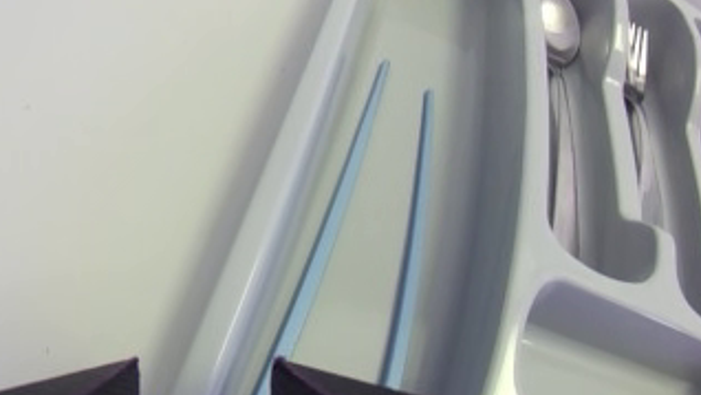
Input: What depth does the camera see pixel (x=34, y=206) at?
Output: 0.18 m.
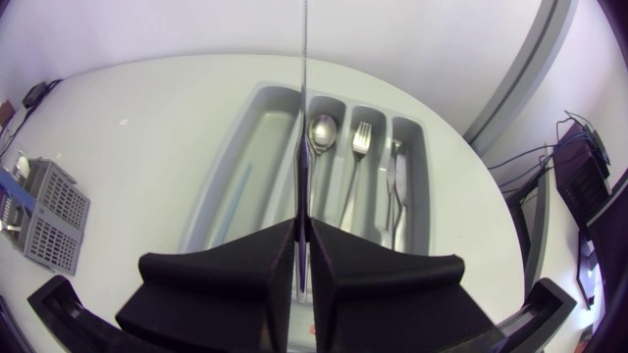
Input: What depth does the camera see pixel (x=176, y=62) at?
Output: 0.48 m.
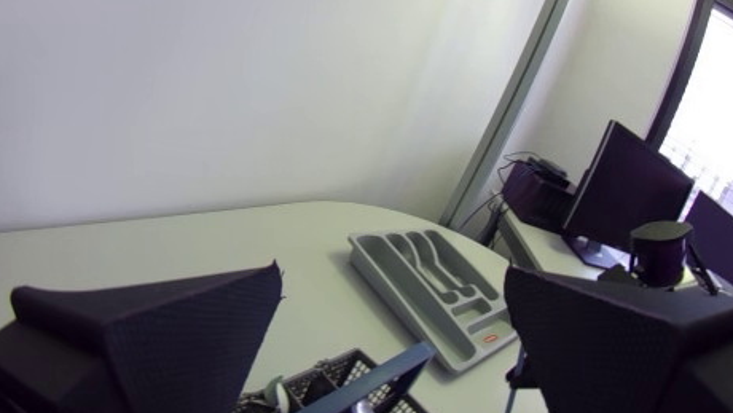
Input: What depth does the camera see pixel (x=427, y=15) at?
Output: 0.86 m.
